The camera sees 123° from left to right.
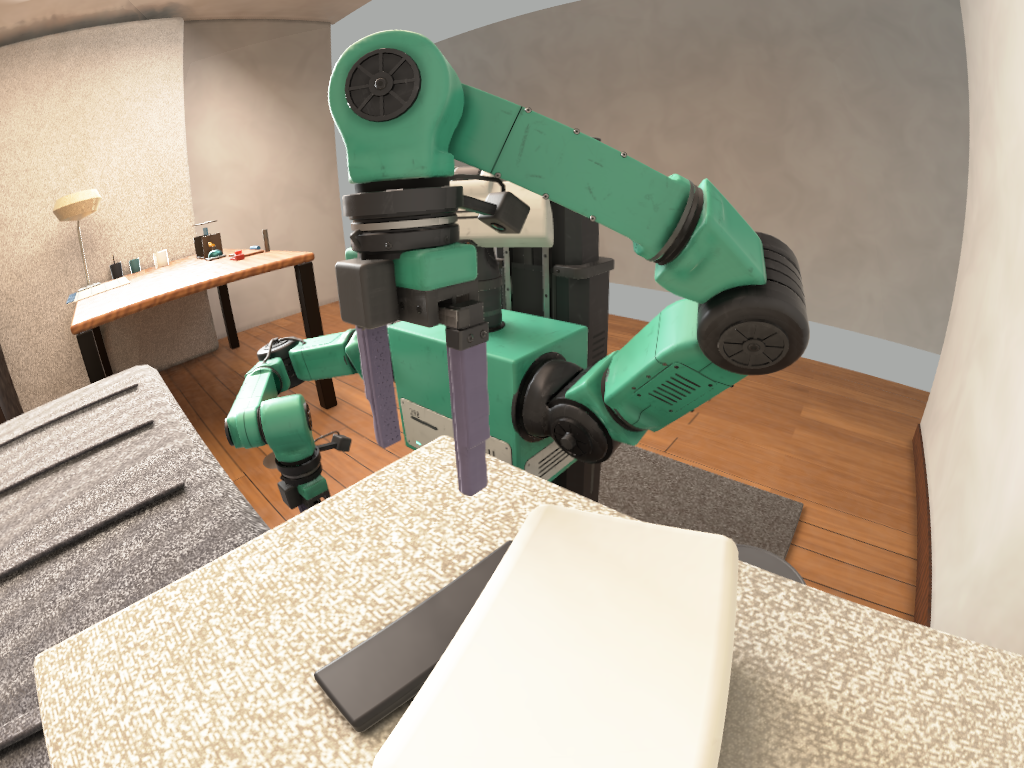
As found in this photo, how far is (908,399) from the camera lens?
2.006 metres

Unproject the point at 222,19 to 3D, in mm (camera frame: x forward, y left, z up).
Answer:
(2511, 2326, 2929)

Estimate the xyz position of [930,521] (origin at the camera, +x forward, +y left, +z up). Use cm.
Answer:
(108.2, -136.9, -45.0)

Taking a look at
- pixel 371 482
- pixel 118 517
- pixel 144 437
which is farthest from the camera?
pixel 144 437

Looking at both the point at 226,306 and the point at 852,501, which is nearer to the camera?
the point at 852,501

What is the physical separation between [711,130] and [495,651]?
4072 millimetres

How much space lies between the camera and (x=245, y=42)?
108.19 inches

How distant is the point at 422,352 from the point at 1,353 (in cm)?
326.7

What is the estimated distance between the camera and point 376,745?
20.7 cm

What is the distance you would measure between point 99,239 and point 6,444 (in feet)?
7.470

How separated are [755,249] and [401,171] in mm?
242

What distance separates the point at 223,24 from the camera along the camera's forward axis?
99.92 inches

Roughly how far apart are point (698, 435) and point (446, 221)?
1832 mm

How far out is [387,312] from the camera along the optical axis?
0.821ft

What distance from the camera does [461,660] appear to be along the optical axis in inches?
6.56

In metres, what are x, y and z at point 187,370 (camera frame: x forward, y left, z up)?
(2.809, 2.285, 0.095)

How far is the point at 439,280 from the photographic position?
0.240 meters

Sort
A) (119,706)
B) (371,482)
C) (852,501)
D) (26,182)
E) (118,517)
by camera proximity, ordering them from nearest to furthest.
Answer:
(119,706) < (371,482) < (118,517) < (852,501) < (26,182)

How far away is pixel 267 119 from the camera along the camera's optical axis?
3172 mm

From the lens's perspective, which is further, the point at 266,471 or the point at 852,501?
the point at 266,471

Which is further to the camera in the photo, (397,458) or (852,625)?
(397,458)

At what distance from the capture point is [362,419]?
2.105 meters

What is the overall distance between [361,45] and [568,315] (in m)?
0.522
